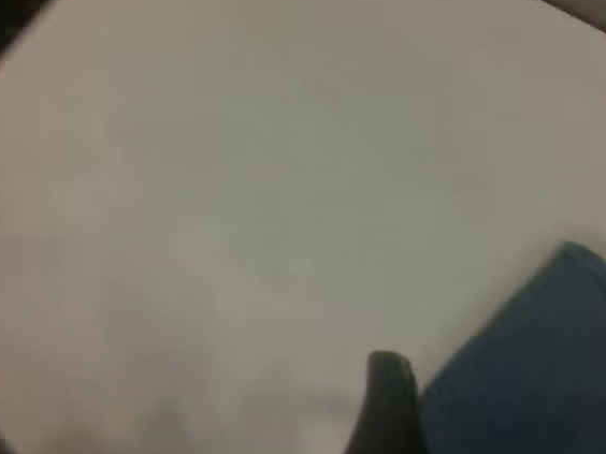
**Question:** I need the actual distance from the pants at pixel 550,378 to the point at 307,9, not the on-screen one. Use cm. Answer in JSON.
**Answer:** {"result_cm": 35.4}

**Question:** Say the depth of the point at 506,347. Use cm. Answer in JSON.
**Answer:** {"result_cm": 45.4}

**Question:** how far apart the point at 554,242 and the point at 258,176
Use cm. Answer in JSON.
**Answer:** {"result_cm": 23.4}

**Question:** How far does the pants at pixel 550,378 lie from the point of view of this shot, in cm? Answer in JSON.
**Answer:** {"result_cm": 44.2}

